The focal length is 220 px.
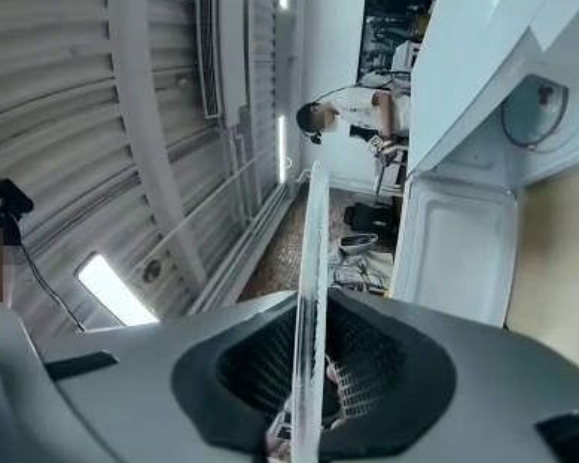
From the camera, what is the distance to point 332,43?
10.107 ft

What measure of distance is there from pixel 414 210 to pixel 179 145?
2589mm

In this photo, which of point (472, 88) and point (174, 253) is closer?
point (472, 88)

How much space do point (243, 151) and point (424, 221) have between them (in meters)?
3.079

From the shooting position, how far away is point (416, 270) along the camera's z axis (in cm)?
38.4

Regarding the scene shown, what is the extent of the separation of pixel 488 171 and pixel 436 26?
30.1cm

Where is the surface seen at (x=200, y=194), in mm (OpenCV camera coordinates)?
(-1186, -458, 2892)

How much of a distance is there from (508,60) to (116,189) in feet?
8.016

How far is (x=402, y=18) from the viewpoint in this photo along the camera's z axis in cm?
235.7

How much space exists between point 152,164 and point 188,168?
777mm

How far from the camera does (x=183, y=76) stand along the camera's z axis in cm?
198.8

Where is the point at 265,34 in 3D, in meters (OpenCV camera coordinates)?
(-0.485, -3.089, 2.753)

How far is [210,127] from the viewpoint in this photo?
2713 millimetres

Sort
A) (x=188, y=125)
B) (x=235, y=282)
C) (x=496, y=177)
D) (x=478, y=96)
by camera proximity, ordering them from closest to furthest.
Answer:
(x=478, y=96)
(x=496, y=177)
(x=188, y=125)
(x=235, y=282)

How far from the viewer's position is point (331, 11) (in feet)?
8.809

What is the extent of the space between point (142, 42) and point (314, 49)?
3249 mm

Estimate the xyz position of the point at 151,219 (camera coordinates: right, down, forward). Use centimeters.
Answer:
(-147.9, -7.7, 227.4)

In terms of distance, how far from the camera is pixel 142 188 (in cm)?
204.3

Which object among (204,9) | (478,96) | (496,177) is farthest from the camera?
(204,9)

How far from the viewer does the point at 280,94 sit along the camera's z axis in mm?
3706

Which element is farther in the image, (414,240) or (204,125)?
(204,125)

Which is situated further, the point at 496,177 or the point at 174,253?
the point at 174,253

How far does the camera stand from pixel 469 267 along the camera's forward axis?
36.9cm
